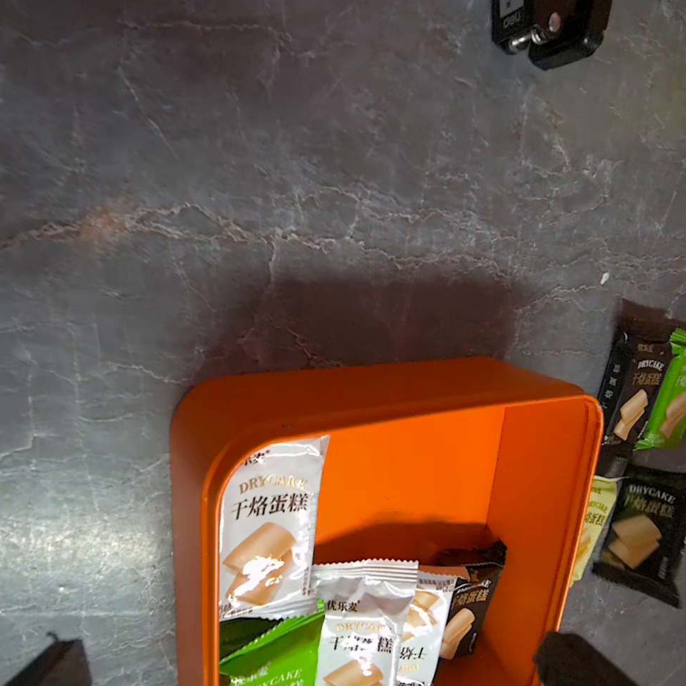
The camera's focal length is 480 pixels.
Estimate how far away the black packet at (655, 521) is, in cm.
31.9
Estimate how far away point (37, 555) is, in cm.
17.9
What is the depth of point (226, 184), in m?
0.17
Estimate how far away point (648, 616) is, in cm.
43.7
